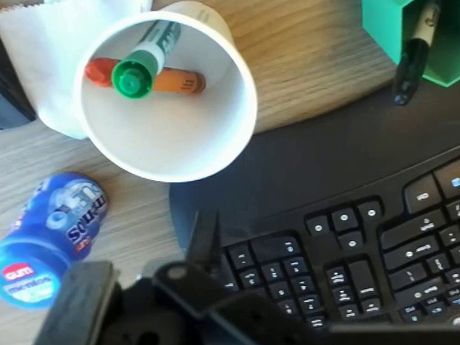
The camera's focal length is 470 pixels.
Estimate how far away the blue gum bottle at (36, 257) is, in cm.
32.8
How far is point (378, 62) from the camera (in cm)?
33.3
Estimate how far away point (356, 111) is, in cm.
33.9
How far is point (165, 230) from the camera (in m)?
0.41
